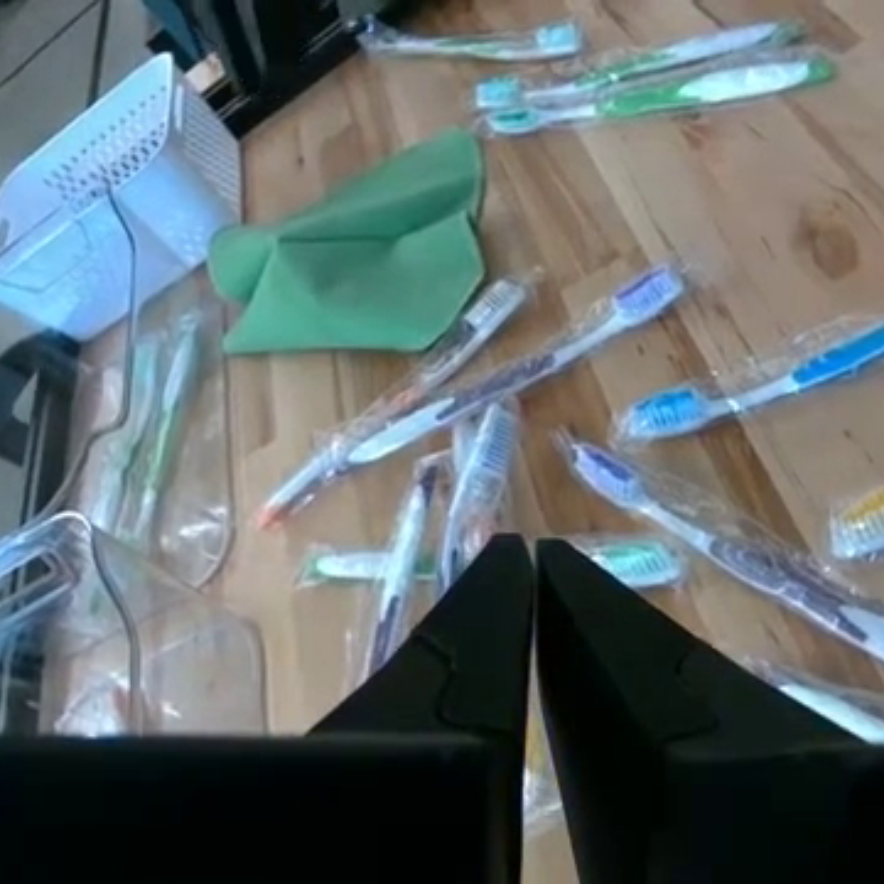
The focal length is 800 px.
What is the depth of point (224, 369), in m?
0.508
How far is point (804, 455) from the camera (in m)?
0.286
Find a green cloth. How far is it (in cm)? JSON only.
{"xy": [349, 278], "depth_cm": 44.5}
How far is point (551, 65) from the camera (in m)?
0.475
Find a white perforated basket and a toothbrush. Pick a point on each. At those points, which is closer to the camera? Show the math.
White perforated basket: at (153, 170), depth ≈ 51.2 cm
Toothbrush: at (678, 408), depth ≈ 31.1 cm
Depths: 31.1 < 51.2
Closer to the camera: toothbrush
